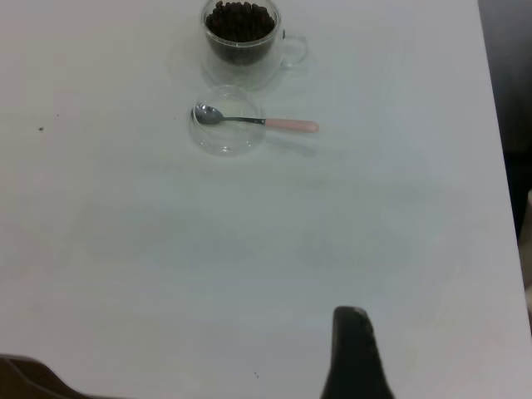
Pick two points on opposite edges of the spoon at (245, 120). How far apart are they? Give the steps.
True size ≈ 14.2 cm
Opposite edges: (195, 113), (315, 132)
Apparent size = √((315 − 195)² + (132 − 113)²) = 121 px
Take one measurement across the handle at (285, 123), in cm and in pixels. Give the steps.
True size ≈ 6.2 cm
Opposite edges: (264, 122), (318, 127)
Apparent size = √((318 − 264)² + (127 − 122)²) = 54 px
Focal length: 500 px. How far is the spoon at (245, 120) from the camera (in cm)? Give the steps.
Distance from the camera = focal length × true size ÷ apparent size = 500 × 14.2 ÷ 121 = 58.7 cm
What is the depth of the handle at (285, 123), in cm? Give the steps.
Distance from the camera = focal length × true size ÷ apparent size = 500 × 6.2 ÷ 54 = 57.4 cm
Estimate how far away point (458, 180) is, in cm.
56.3
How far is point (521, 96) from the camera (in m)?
1.021
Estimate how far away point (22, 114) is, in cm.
58.3
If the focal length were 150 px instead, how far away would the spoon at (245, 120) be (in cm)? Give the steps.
Distance from the camera = focal length × true size ÷ apparent size = 150 × 14.2 ÷ 121 = 17.6 cm
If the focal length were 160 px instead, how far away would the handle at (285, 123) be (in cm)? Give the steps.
Distance from the camera = focal length × true size ÷ apparent size = 160 × 6.2 ÷ 54 = 18.4 cm
